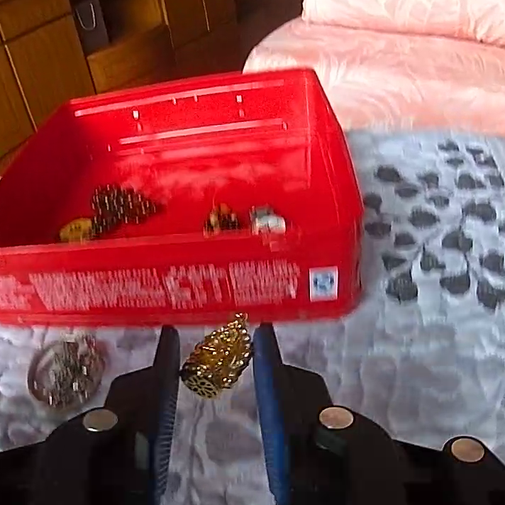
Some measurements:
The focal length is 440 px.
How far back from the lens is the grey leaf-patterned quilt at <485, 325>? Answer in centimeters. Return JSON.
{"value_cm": 21.1}
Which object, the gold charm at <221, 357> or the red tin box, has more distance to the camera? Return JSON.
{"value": "red tin box"}
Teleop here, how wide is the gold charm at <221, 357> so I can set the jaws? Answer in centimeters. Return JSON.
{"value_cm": 1.6}
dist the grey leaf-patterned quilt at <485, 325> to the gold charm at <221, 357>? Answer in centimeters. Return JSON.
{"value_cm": 17.6}
